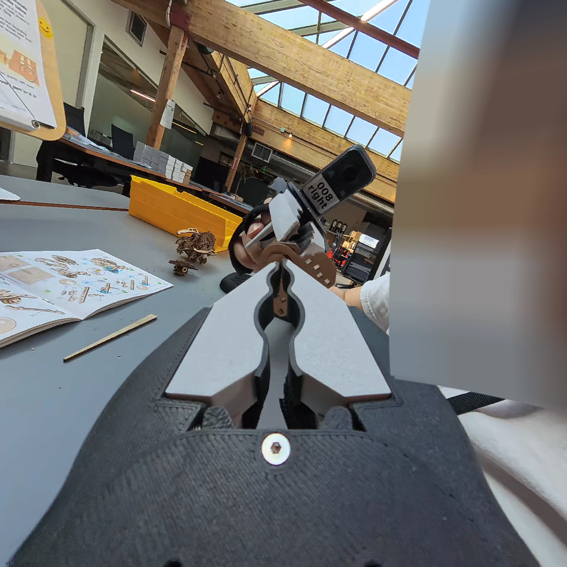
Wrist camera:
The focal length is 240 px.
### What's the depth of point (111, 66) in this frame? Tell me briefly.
Looks like 173.6 inches.

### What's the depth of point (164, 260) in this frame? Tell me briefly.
Looks like 18.6 inches.

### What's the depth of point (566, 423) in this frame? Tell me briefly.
Looks like 6.9 inches.

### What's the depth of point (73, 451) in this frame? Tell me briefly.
Looks like 5.7 inches.

